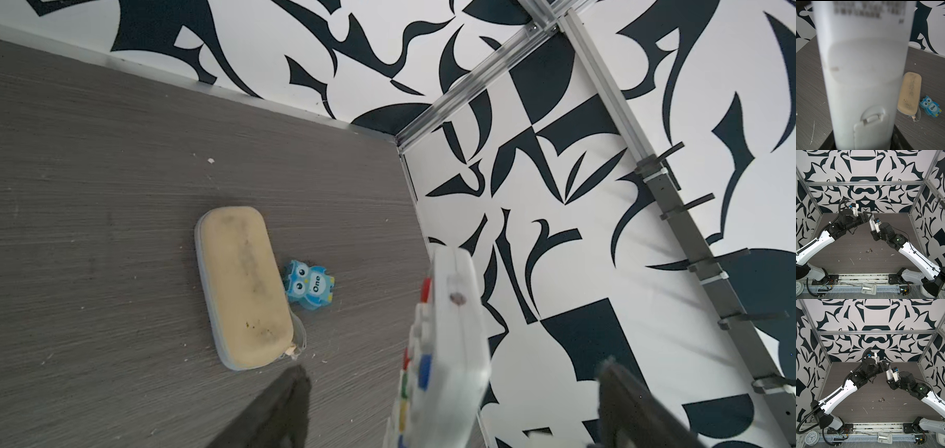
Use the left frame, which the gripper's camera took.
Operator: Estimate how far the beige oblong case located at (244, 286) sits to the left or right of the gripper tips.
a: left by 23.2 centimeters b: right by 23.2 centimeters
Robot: a: left by 23.2 centimeters
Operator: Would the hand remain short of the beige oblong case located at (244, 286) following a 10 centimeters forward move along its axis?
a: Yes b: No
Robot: a: Yes
